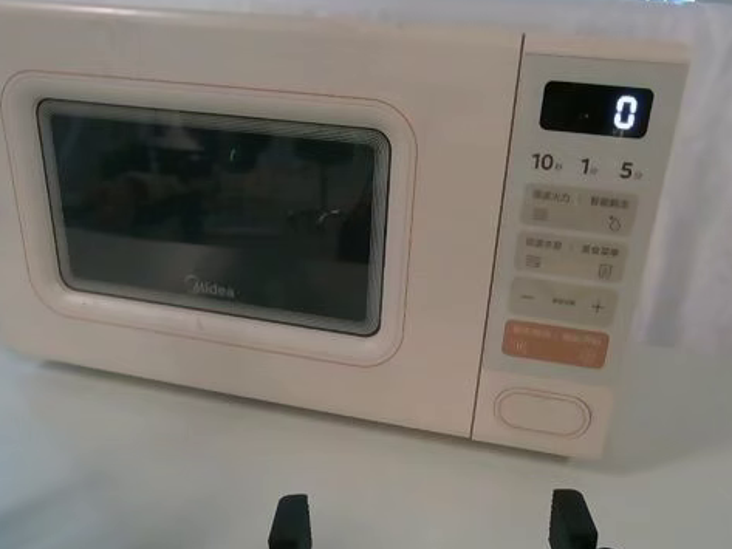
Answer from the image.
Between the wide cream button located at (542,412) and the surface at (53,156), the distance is 0.342 meters.
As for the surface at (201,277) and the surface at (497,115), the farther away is the surface at (201,277).
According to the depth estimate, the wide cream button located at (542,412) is 0.359 meters from the camera.
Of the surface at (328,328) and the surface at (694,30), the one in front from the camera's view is the surface at (328,328).
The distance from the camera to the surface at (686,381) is 0.489 meters.
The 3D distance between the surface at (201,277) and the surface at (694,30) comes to 0.477 meters.
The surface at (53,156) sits 0.395 meters from the camera.
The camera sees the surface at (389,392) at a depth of 0.384 meters.
